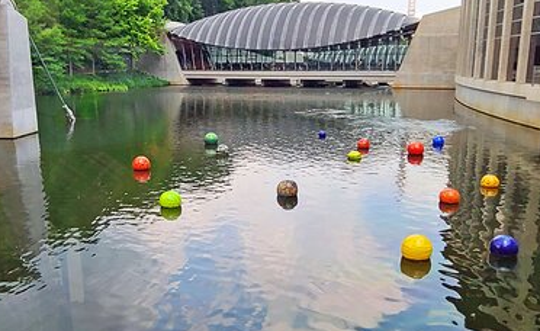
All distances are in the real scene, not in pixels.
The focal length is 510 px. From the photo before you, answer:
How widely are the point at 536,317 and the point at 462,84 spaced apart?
41.0 metres

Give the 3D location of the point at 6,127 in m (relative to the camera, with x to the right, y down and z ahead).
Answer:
(-12.55, -1.83, 22.98)

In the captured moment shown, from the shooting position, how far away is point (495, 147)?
24.0m

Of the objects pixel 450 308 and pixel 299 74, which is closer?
pixel 450 308

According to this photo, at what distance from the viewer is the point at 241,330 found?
7998 millimetres

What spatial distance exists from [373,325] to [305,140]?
59.1 feet

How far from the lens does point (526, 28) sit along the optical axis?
3024 centimetres

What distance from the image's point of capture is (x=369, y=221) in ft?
44.0

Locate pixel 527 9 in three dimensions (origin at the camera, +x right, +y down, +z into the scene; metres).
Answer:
(14.20, -8.78, 30.07)

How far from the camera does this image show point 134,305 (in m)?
8.53

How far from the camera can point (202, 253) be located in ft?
35.8

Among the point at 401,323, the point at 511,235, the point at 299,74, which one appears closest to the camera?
the point at 401,323

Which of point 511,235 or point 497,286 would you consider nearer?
point 497,286

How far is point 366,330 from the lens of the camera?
27.0 ft

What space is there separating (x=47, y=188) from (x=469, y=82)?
3512cm

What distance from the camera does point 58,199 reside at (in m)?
14.4

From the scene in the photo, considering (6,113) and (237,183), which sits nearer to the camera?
(237,183)

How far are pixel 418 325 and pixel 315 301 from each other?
164 centimetres

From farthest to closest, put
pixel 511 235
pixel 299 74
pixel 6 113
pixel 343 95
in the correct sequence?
1. pixel 299 74
2. pixel 343 95
3. pixel 6 113
4. pixel 511 235

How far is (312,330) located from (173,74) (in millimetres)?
64344

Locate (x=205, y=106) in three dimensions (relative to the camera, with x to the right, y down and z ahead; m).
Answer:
(-5.54, -4.98, 42.45)

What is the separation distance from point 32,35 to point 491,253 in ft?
136

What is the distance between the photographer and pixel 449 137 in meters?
27.2
